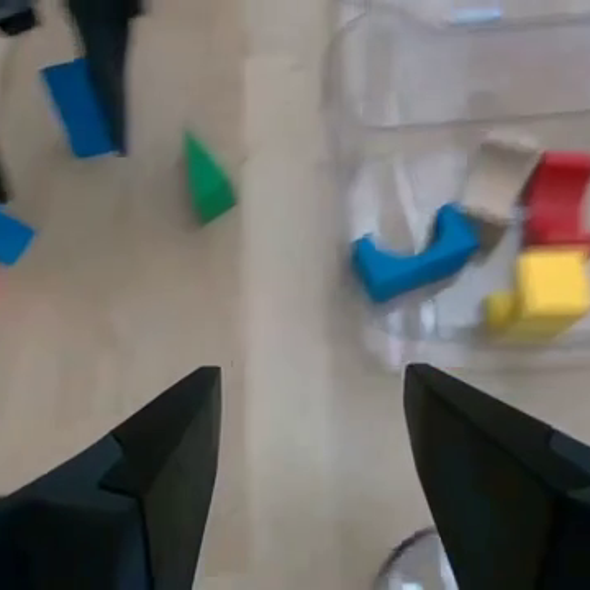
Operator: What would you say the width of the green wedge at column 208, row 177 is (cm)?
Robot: 2.5
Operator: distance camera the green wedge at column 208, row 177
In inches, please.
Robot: 12.9
